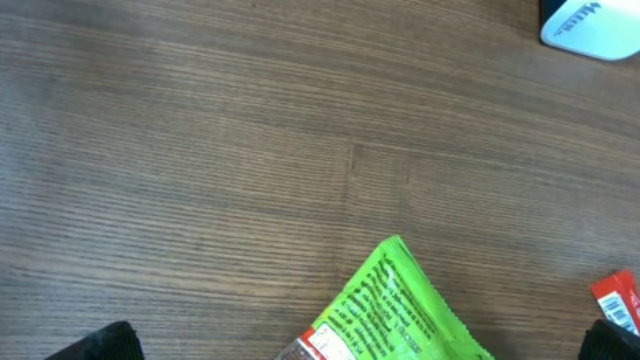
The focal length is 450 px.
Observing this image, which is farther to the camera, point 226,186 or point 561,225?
point 561,225

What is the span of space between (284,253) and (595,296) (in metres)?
0.215

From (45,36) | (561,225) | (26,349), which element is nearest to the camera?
(26,349)

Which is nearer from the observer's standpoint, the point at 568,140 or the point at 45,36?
the point at 45,36

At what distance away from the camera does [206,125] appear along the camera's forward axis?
255 millimetres

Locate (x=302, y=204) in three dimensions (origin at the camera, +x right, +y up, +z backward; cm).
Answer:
(-0.9, -1.4, -25.7)

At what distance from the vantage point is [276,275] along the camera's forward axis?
24.5 centimetres

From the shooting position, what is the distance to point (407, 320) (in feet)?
0.744

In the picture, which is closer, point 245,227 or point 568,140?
point 245,227

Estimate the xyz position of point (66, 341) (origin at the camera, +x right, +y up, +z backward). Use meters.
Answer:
(-0.118, -0.076, -0.218)

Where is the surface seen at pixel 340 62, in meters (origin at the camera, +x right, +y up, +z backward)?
(0.014, 0.074, -0.282)

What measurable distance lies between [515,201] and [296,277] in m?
0.155

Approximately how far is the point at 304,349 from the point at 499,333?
0.130m

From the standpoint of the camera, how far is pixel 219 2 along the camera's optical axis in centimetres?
27.4

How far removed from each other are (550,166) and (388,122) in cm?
12.4

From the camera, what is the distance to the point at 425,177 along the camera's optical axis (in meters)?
0.277

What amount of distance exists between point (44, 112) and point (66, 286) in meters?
0.088

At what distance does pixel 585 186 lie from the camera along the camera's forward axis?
304 millimetres

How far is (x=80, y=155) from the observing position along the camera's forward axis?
23.8 cm

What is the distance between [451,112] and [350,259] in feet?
0.396

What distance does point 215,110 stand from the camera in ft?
0.847

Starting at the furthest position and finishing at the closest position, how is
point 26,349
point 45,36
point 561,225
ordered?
point 561,225 → point 45,36 → point 26,349

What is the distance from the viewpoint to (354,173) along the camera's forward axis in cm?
26.8
